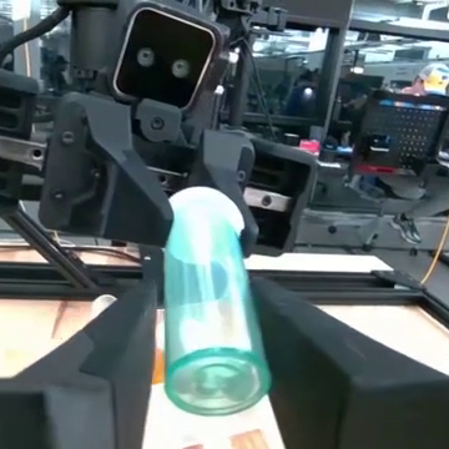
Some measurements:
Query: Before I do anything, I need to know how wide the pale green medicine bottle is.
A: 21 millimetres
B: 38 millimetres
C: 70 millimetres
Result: A
